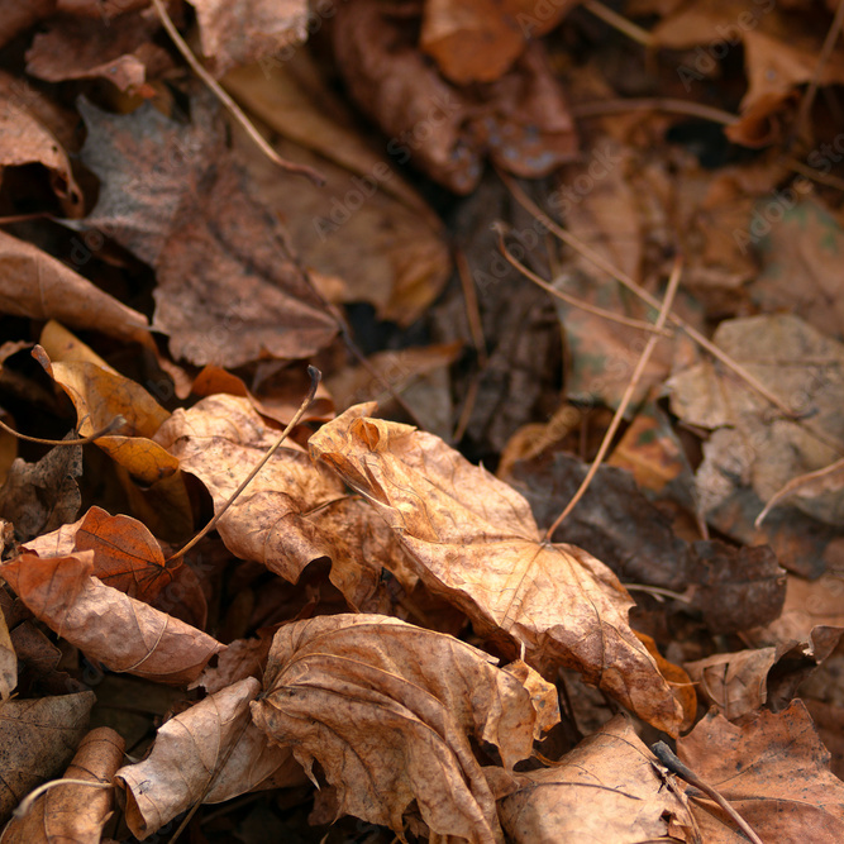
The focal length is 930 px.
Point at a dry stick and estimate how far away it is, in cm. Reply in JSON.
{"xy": [639, 292], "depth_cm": 24.9}
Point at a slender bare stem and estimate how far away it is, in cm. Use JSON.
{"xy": [256, 468], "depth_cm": 16.9}
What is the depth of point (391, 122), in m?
0.260
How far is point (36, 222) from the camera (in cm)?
20.5
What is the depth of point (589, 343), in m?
0.240
